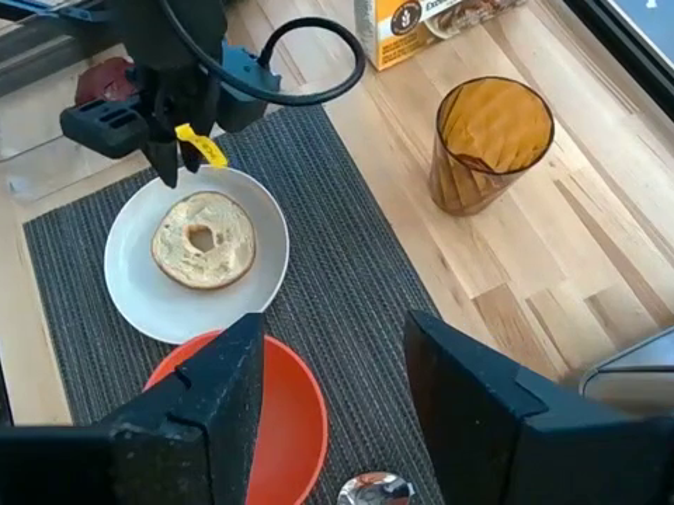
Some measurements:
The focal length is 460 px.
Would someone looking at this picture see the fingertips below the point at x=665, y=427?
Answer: No.
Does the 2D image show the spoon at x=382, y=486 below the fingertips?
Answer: Yes.
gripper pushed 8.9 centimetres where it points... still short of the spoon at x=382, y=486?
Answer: Yes.
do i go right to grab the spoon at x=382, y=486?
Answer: Yes.
